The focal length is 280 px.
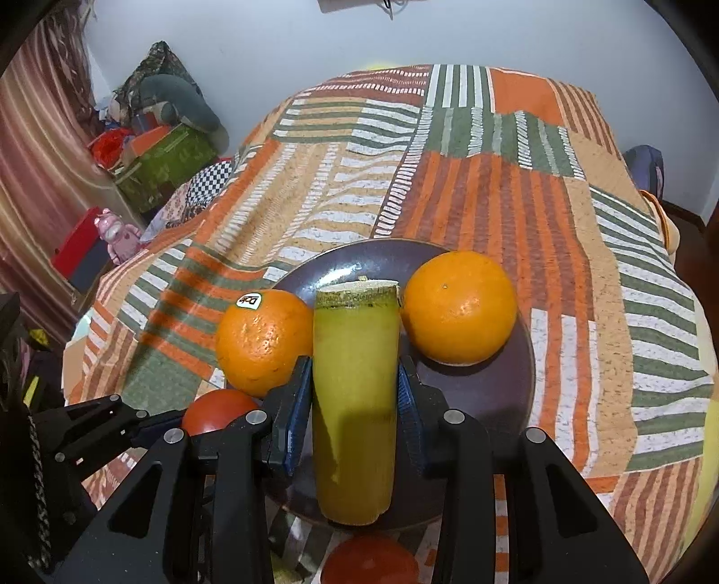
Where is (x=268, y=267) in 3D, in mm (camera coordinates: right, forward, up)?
(-73, 236, 26)

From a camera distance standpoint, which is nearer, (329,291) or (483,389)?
(329,291)

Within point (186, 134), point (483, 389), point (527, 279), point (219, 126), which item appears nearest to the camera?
point (483, 389)

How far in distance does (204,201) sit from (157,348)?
620 mm

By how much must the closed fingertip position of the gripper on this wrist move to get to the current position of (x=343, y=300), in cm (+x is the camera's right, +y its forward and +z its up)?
(-0.4, -2.9, 3.6)

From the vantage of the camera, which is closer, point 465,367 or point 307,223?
point 465,367

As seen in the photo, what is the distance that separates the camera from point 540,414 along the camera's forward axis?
0.393 ft

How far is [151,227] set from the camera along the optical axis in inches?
30.29

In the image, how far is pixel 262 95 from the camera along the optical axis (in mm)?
1020

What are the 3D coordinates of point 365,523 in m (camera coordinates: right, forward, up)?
(0.006, 0.095, -0.102)

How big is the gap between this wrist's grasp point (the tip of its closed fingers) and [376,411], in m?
0.032

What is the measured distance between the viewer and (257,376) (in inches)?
5.45

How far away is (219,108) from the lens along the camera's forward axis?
1.093 m

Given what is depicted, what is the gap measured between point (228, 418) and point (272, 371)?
0.035m

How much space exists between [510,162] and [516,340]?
21.2cm

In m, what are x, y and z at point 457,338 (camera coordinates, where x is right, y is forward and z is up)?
(0.051, 0.127, -0.020)

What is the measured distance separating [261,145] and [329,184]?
12.4 centimetres

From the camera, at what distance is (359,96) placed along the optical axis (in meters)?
0.329

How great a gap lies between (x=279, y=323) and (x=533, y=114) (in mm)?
413

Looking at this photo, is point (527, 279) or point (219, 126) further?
point (219, 126)

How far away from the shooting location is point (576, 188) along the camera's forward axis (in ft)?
0.676

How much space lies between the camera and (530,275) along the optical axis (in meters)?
0.172

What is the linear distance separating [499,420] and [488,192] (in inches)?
7.99

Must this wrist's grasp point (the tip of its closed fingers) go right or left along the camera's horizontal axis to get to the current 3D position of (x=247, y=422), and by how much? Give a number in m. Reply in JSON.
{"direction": "left", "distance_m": 0.032}

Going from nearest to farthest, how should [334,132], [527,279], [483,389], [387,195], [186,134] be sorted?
[483,389] < [527,279] < [387,195] < [334,132] < [186,134]

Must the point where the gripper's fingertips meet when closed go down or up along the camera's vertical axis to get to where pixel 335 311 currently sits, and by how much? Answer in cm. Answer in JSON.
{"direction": "up", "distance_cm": 3.2}

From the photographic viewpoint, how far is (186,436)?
0.209 feet
